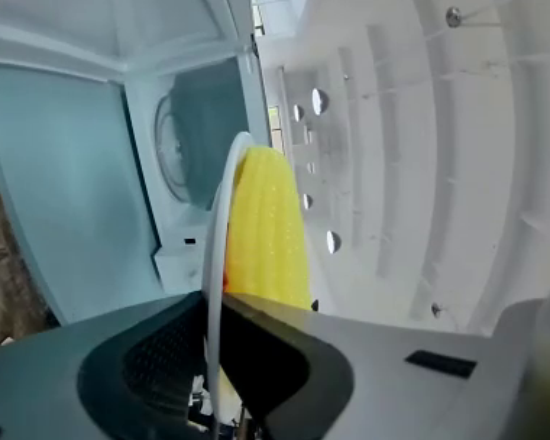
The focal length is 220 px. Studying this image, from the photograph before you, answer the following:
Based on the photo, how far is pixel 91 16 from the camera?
3.80 inches

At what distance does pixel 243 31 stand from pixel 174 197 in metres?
0.315

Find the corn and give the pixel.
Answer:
(268,229)

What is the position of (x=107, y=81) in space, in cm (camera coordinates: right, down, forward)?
(-26.7, -23.2, 24.8)

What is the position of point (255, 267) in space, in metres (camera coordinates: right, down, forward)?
(-0.009, 0.024, 0.112)

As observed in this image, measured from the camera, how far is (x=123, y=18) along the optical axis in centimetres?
12.0

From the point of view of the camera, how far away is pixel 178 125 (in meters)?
0.427

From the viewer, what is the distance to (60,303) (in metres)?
0.173

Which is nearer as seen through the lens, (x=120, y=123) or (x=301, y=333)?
(x=301, y=333)

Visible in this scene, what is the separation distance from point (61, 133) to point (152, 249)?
0.907 ft

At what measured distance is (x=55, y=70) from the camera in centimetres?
14.3

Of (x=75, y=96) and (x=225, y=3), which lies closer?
(x=225, y=3)

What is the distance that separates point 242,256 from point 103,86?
14.48 inches

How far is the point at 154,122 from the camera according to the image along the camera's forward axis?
327mm

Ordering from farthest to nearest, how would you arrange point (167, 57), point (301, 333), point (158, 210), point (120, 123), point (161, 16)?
point (158, 210) → point (120, 123) → point (167, 57) → point (161, 16) → point (301, 333)

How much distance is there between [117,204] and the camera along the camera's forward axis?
0.955ft

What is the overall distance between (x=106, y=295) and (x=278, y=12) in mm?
5873

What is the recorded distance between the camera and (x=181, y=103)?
0.414 m
